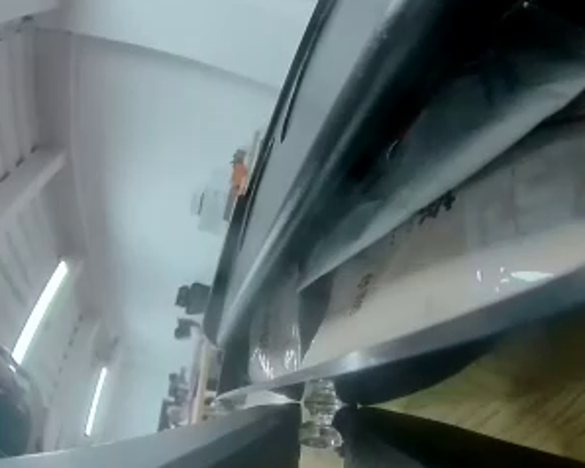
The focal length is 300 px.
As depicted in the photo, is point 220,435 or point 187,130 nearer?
point 220,435

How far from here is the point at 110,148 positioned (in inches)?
134.30

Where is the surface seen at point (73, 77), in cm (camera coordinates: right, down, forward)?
(-253.4, -181.8, 289.1)

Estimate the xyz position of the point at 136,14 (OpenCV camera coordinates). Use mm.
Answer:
(-1577, -2179, 2489)

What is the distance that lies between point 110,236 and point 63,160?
1.29 meters

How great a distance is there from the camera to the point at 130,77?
2.97 metres

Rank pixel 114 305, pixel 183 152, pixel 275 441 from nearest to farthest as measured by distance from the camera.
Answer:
1. pixel 275 441
2. pixel 183 152
3. pixel 114 305

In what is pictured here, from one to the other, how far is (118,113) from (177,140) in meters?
0.77

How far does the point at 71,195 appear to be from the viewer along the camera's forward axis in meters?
3.73

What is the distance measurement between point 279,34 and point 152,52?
1365 mm

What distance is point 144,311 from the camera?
199.70 inches

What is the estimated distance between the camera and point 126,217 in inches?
156.75

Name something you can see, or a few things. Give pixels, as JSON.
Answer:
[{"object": "small clear knob", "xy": [322, 423]}]

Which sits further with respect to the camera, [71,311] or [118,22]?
[71,311]

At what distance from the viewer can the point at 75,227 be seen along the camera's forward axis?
4029 mm

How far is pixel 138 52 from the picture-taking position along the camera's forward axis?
282.4 centimetres

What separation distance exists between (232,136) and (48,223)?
9.907ft

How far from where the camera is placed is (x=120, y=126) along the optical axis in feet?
10.73
